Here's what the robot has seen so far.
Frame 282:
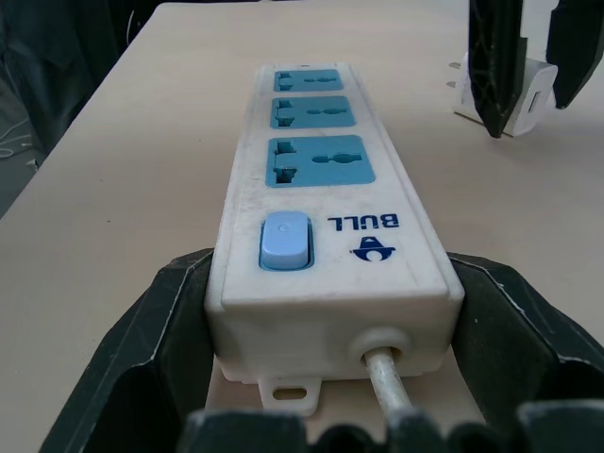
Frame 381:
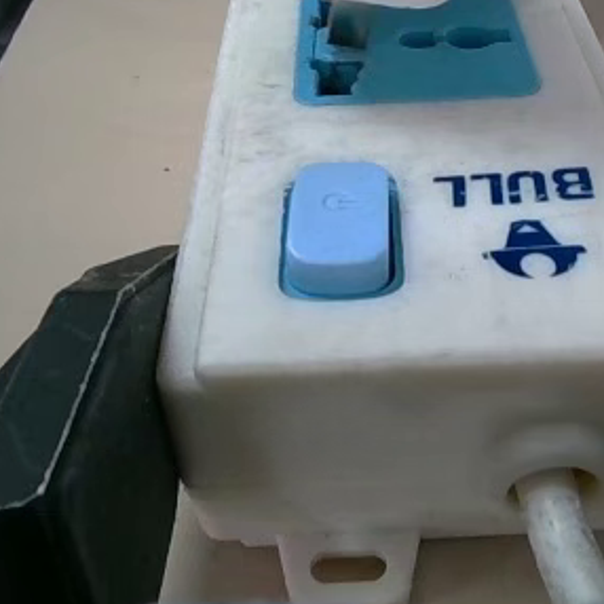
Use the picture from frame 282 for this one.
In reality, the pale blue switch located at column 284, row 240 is 0.4 inches wide.
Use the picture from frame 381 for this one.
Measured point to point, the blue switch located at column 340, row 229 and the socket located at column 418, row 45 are 1.7 inches apart.
